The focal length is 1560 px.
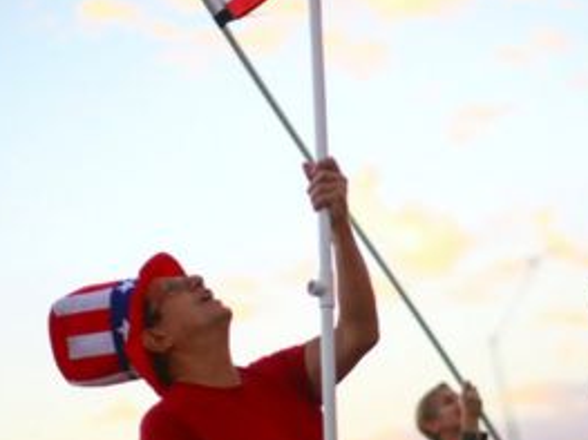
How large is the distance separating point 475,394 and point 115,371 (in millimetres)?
2534

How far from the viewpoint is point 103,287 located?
417 cm

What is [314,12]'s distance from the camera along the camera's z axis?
163 inches

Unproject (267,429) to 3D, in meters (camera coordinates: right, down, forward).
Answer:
(-0.06, 0.51, 3.86)

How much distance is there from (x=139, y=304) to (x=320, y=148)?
0.61 metres

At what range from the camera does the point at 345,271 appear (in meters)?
4.16

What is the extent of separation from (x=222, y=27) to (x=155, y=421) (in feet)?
5.96

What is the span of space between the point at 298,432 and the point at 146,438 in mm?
433

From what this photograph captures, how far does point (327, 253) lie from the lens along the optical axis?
12.8 feet

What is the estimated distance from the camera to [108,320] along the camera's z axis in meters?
4.10

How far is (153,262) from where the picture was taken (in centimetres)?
416

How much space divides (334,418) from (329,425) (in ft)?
0.09

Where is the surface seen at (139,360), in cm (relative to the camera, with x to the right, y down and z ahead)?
(-38, 35, 400)

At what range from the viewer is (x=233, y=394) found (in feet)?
12.9

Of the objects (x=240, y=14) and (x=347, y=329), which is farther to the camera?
(x=240, y=14)

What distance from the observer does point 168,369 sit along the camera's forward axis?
13.4ft

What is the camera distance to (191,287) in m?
4.11

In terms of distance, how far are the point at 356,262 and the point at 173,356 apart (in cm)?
54

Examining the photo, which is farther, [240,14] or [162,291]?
[240,14]

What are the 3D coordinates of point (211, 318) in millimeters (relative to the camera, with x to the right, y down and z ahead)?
(-209, 250, 4034)

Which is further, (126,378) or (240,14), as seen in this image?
(240,14)
